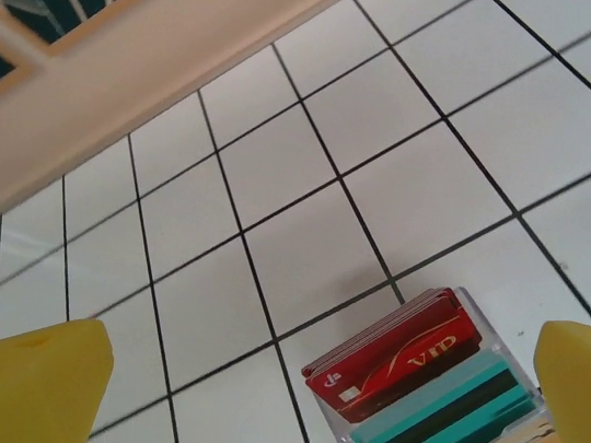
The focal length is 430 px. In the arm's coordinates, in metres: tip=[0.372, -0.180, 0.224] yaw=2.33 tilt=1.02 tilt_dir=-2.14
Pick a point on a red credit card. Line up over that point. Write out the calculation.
Red credit card: pixel (421, 339)
Going straight down, the gripper lands at: (430, 389)
Error right in the image: about -0.001 m
Error up in the image: about 0.025 m
Image right, in the arm's axes = (cos(yaw), sin(yaw)) = (cos(2.33), sin(2.33)) = (-0.688, 0.725)
Image up, in the arm's axes = (-sin(yaw), cos(yaw)) = (-0.725, -0.688)
Move = error right * image right + error up * image up = -0.001 * (-0.688, 0.725) + 0.025 * (-0.725, -0.688) = (-0.017, -0.018) m
Goal = tip + move = (0.372, -0.180) + (-0.017, -0.018) = (0.355, -0.198) m
Length of the move = sqrt((-0.017)^2 + (-0.018)^2) = 0.025 m
Lined up before the move (within 0.02 m)? 0.025 >= 0.02, so no
